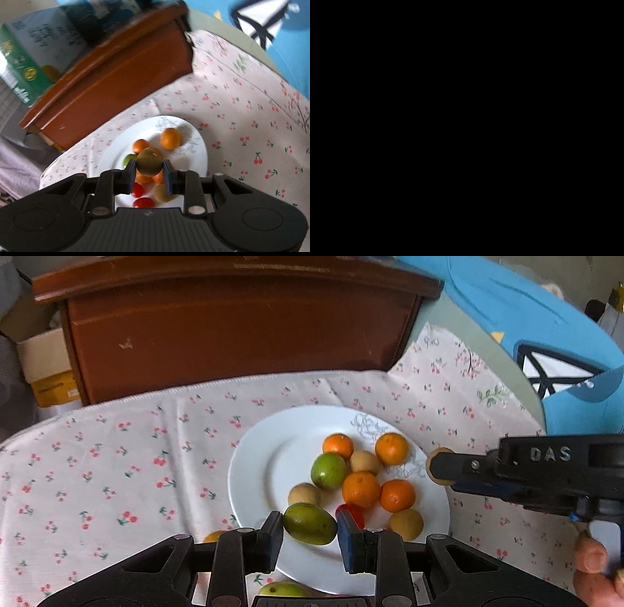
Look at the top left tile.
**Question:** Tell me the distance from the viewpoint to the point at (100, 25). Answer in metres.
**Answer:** 0.443 m.

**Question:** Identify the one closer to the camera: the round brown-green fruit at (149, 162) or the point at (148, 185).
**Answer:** The round brown-green fruit at (149, 162).

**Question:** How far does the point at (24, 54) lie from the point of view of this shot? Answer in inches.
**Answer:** 8.9 in.

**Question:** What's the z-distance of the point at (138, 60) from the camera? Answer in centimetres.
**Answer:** 32.0 cm.

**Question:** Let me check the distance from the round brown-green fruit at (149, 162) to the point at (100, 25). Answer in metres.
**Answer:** 0.505 m.

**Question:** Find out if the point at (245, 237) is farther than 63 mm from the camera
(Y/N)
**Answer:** N.

